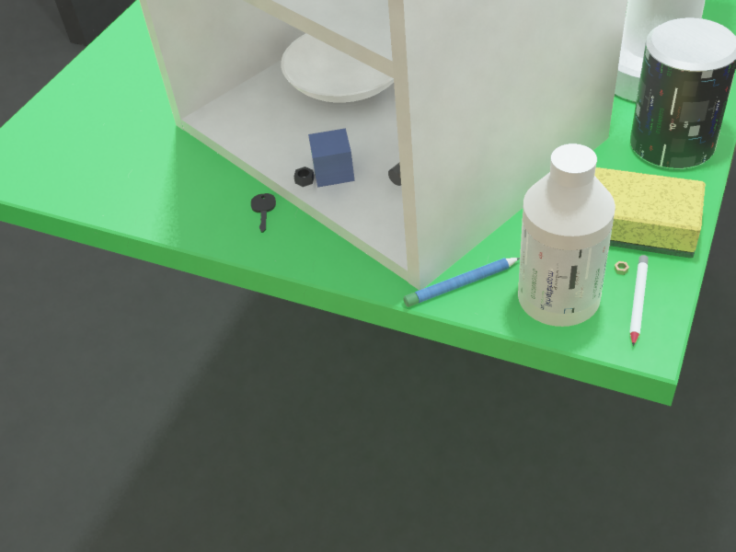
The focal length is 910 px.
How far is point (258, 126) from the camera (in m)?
0.866
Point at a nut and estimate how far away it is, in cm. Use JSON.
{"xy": [305, 174], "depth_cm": 80.8}
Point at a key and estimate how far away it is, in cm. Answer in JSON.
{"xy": [263, 207], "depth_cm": 80.3}
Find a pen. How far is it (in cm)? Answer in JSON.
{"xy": [458, 281], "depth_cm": 71.6}
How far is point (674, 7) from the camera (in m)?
0.806
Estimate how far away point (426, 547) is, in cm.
122.7
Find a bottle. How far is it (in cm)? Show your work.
Position in the image: (565, 240)
Endpoints: (522, 228), (609, 241)
Size in the image = √((609 - 522)² + (241 - 228)²) = 88 px
Real size ≈ 6.1 cm
Distance from the camera = focal length · real size / size in the image = 910 · 6.1 / 88 = 63.1 cm
